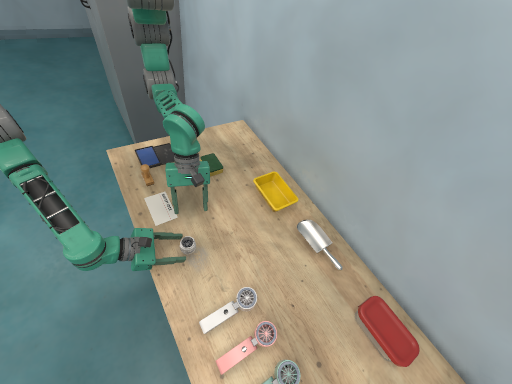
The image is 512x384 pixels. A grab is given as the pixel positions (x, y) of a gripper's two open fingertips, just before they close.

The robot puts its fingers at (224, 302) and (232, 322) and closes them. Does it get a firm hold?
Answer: Yes

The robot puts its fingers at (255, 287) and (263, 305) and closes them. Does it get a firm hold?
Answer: No

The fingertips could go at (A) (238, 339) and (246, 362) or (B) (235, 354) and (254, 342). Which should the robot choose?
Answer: A

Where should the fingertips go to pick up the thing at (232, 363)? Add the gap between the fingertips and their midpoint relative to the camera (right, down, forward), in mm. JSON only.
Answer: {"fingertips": [[241, 337], [251, 358]], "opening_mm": 54, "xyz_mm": [-26, 412, 624]}

